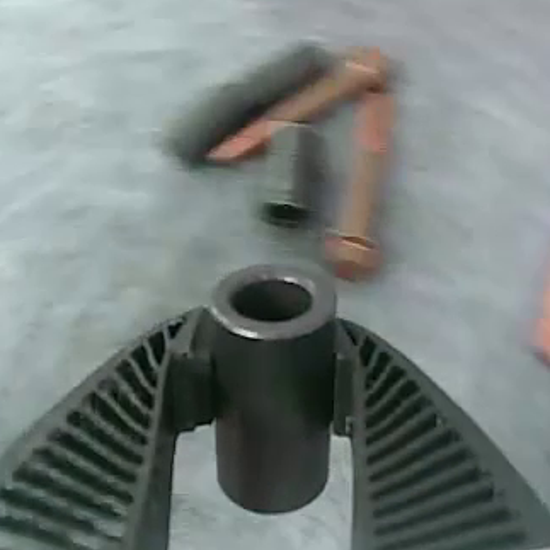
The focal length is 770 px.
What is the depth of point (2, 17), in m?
0.347
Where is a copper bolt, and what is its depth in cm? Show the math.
Position in the image: (363, 72)
Opposite edges: (209, 153), (385, 59)
Span in the image = √((385 − 209)² + (153 − 59)²) = 200 px
Actual span ≈ 7.4 cm
Depth = focal length × actual span ÷ span in the image = 770 × 7.4 ÷ 200 = 28.5 cm
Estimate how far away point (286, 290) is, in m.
0.128
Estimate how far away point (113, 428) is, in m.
0.100
